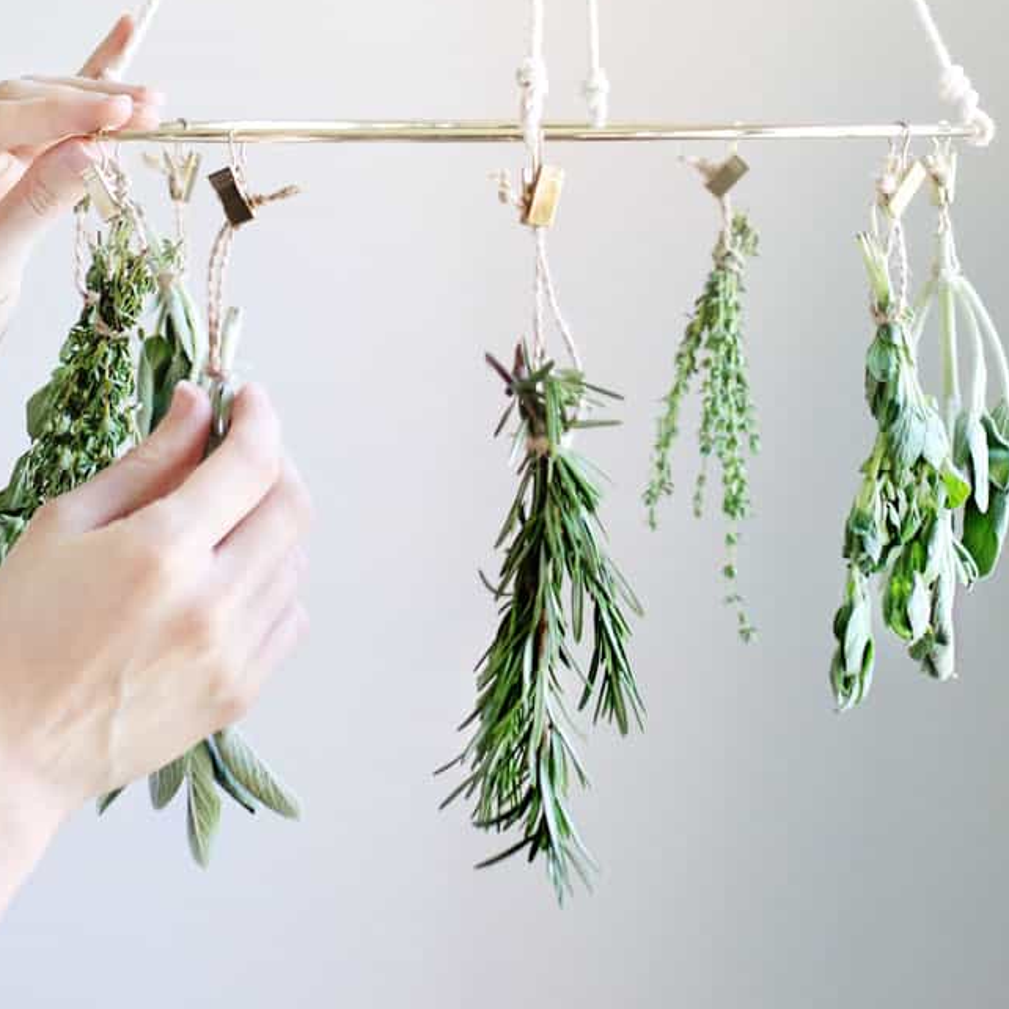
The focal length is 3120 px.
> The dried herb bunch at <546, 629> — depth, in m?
1.049 meters
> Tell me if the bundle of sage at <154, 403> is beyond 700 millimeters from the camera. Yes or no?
Yes
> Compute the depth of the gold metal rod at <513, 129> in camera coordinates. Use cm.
102.8 centimeters
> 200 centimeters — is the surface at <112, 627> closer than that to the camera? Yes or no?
Yes
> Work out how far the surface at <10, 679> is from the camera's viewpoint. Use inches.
41.0 inches
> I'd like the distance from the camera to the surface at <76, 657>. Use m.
1.039 meters
